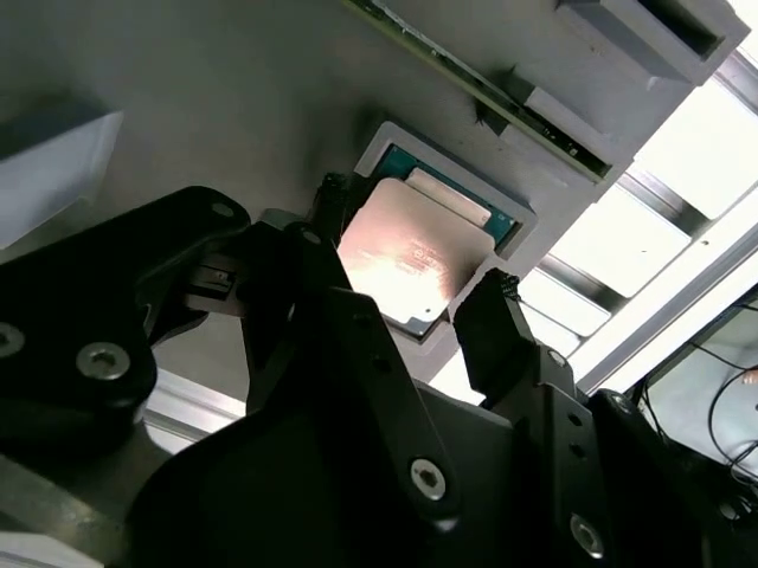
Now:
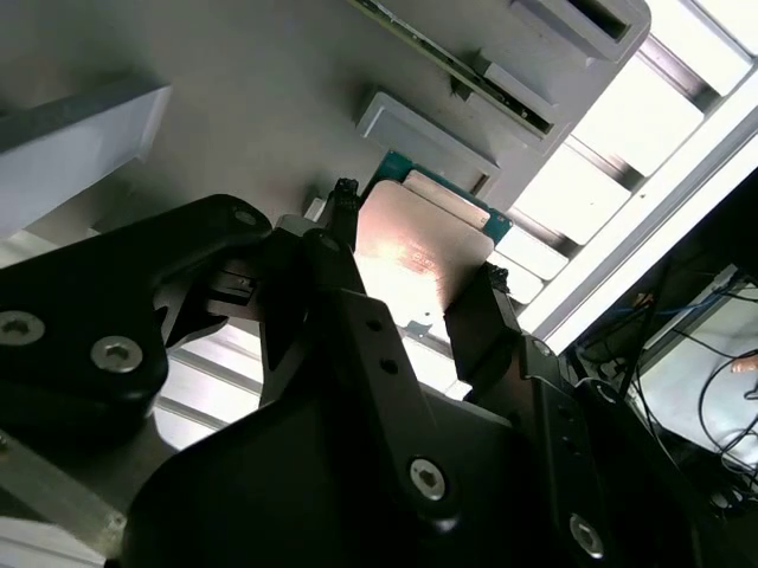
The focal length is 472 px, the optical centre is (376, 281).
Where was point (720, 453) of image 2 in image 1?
[730, 465]
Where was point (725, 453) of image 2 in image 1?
[735, 465]
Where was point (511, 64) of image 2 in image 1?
[553, 85]
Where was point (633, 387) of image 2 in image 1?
[642, 399]
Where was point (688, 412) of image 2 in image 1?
[698, 423]
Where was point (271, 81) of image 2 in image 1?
[248, 106]
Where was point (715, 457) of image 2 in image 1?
[725, 468]
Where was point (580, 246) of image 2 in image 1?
[626, 299]
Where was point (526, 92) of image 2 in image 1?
[573, 121]
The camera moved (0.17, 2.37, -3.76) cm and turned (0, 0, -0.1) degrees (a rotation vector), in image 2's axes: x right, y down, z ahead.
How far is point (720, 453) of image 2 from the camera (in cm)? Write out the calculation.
Match in image 1: (730, 465)
Lens distortion: small
Without the rotation = (730, 465) rotated by (0, 0, 0.1) degrees = (730, 466)
Disparity in y = 466 − 453 = 13 px
Pixels from centre = 466 − 281 = 185 px
Depth = (focal length × move down − pixels from centre × move ahead) / disparity = (472 × 2.37 − 185 × (-3.76)) / 13 = (1118.64 − (-695.6)) / 13 = 1814.24 / 13 = 139.6 cm
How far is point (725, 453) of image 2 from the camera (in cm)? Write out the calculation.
Match in image 1: (735, 465)
Lens distortion: small
Without the rotation = (735, 465) rotated by (0, 0, 0.1) degrees = (735, 466)
Disparity in y = 466 − 453 = 13 px
Pixels from centre = 466 − 281 = 185 px
Depth = (focal length × move down − pixels from centre × move ahead) / disparity = (472 × 2.37 − 185 × (-3.76)) / 13 = (1118.64 − (-695.6)) / 13 = 1814.24 / 13 = 139.6 cm
